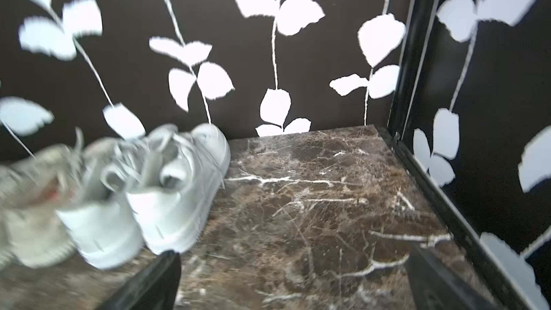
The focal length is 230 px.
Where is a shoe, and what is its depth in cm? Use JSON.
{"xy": [170, 199], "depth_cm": 30.8}
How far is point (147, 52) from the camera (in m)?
0.466
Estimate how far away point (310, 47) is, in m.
0.486
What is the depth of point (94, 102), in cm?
50.9
